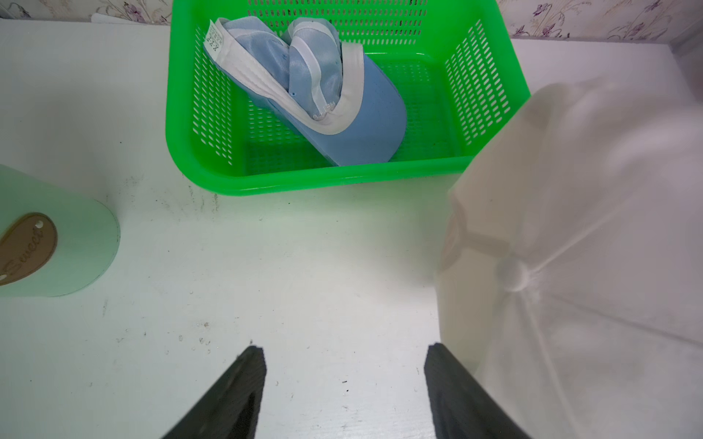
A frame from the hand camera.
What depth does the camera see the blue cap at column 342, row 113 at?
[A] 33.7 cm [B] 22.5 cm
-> A
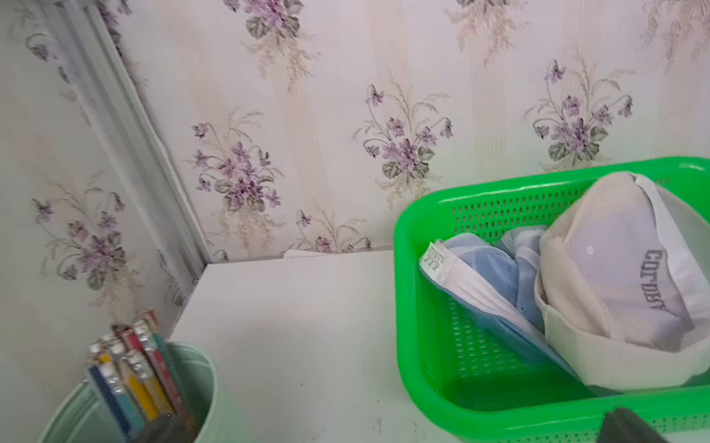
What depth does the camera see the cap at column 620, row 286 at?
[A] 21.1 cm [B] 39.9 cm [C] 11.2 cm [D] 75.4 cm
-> B
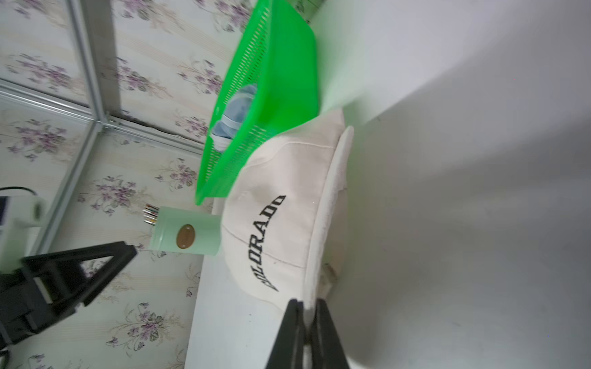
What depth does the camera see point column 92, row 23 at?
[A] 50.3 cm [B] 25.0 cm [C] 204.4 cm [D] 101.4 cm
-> A
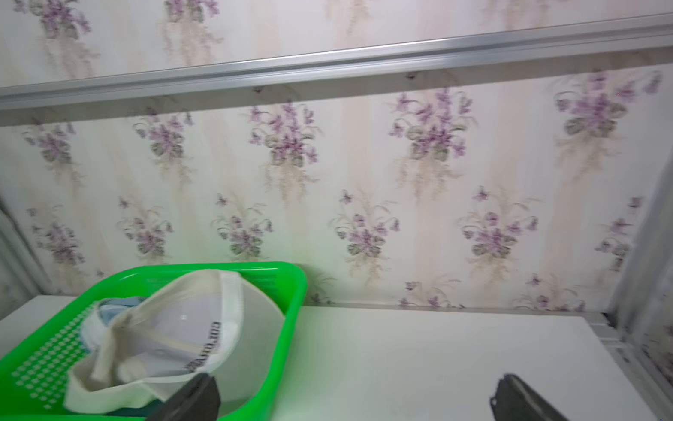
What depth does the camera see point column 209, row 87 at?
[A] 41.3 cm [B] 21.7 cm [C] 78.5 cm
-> A
